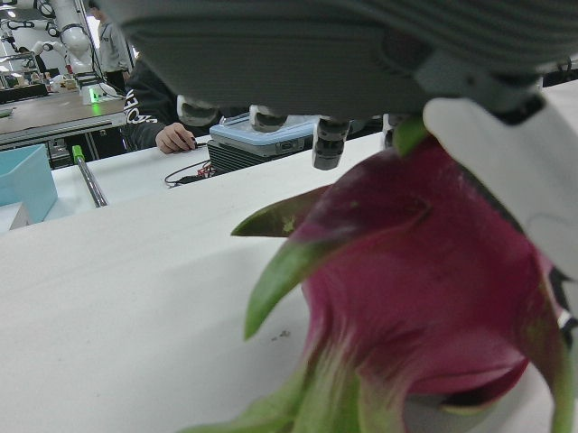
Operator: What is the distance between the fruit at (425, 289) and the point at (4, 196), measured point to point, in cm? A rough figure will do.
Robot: 65
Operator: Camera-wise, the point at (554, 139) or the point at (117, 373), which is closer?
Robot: point at (554, 139)
